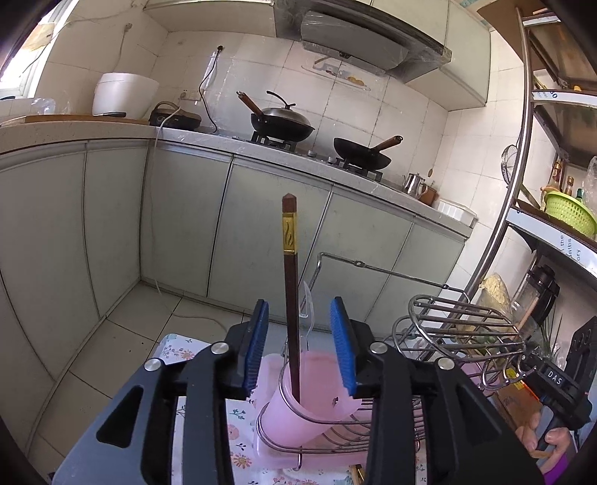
closest to lens, the point at (355, 250) or the pink plastic cup at (304, 405): the pink plastic cup at (304, 405)
the point at (238, 419) depth estimate: 8.6 inches
the point at (331, 165) distance to camera: 33.0 inches
camera depth of the point at (389, 373): 2.5 inches
measured depth of the point at (371, 159): 38.5 inches
